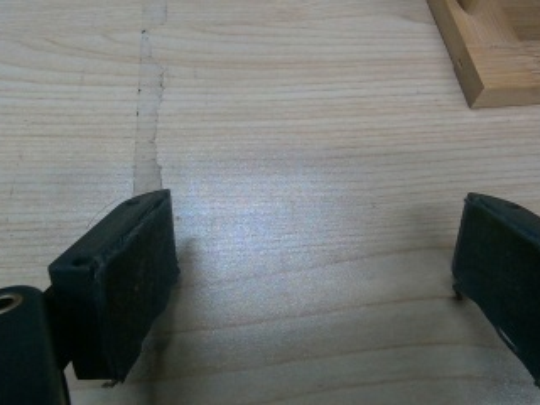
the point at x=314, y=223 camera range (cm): 10
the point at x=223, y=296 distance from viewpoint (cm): 10
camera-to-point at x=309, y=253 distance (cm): 10
